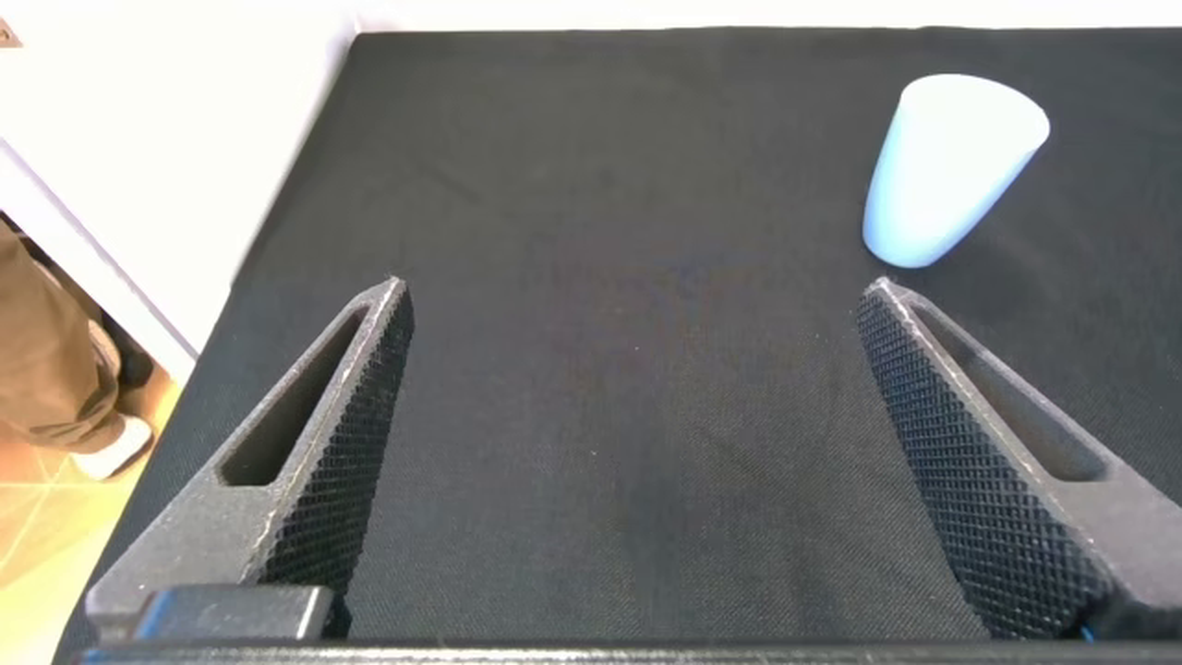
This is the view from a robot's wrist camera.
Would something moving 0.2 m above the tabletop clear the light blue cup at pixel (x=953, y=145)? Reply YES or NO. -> YES
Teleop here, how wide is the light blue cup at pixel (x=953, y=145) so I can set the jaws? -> 0.075 m
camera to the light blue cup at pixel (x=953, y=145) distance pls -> 0.320 m
